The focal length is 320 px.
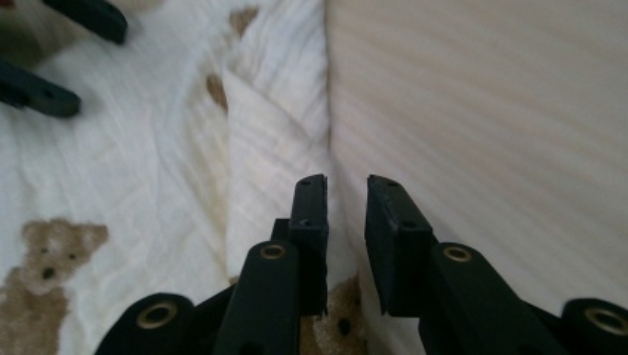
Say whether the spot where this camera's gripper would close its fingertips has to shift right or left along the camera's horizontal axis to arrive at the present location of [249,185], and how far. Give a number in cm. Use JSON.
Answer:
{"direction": "left", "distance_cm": 3.4}

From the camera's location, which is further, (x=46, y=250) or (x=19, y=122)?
(x=19, y=122)

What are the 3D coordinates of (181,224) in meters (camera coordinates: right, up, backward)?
(-0.058, -0.020, -0.142)

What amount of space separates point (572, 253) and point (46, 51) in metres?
0.30

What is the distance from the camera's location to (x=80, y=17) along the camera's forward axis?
0.583 feet

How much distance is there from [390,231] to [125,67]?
19.2 cm

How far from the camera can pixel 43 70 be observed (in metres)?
0.20

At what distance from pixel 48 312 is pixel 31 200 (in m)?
0.06

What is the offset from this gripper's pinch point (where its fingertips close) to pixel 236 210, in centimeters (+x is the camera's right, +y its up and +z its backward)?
(-3.8, -0.4, -1.0)

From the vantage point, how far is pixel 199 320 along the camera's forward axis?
6.0 centimetres

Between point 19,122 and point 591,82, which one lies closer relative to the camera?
point 591,82

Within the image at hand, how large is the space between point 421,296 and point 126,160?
0.497 feet

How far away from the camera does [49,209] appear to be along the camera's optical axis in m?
0.15

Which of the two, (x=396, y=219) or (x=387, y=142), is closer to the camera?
(x=396, y=219)

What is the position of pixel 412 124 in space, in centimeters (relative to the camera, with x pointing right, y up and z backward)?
(4.6, 2.5, -14.9)

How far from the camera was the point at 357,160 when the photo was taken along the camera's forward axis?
14.5cm

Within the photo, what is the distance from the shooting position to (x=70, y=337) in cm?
12.6

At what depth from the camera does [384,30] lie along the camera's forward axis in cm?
17.7

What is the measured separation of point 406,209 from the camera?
81mm

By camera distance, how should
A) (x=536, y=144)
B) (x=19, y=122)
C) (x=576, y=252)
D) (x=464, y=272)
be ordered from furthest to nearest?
(x=19, y=122), (x=536, y=144), (x=576, y=252), (x=464, y=272)

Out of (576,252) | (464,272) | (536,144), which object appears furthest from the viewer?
(536,144)

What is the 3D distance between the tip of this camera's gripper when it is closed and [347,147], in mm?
43

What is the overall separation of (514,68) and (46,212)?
0.24 metres

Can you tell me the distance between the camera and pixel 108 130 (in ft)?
0.56

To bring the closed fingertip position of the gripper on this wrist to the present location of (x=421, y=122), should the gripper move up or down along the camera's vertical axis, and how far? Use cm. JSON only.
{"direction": "up", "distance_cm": 3.4}

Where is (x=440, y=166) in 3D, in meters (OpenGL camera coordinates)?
(0.055, 0.005, -0.138)

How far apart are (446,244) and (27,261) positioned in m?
0.17
